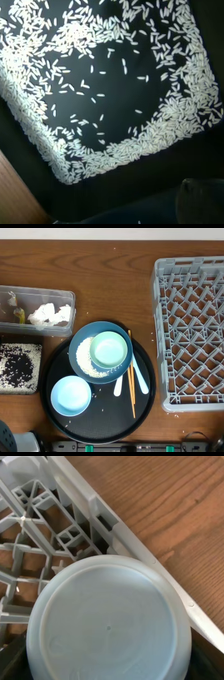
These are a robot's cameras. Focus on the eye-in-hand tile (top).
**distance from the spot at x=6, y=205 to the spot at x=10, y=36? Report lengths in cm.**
18.2 cm

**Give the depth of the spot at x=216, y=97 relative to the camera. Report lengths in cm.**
24.4 cm

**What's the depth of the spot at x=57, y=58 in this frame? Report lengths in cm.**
21.1 cm

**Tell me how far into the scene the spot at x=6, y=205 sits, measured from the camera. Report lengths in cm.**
28.0 cm

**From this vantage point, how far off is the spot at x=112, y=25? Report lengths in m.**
0.206 m

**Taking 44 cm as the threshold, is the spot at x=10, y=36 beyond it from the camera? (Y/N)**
N

